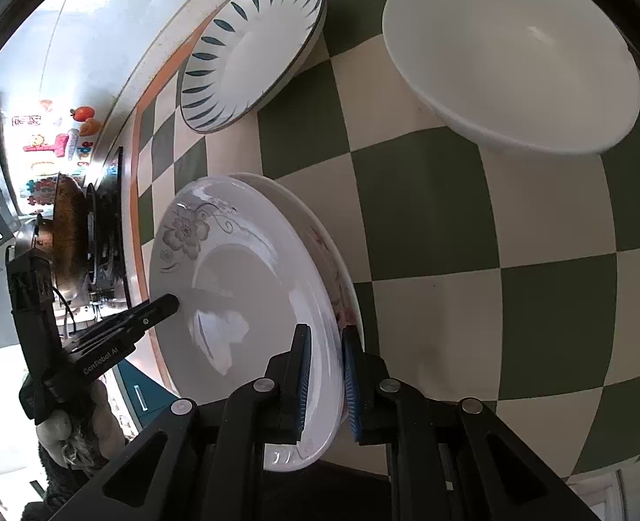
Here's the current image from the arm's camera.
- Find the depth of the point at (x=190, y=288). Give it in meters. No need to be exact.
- It's 0.20 meters away.
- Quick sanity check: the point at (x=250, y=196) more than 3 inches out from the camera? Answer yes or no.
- Yes
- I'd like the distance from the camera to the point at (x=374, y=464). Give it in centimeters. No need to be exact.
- 17 centimeters.
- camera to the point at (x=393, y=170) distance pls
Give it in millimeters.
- Looks like 152 millimeters.
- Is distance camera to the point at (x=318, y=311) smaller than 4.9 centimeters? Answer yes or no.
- No
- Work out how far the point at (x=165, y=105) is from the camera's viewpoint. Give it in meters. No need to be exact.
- Estimated at 0.31 meters.
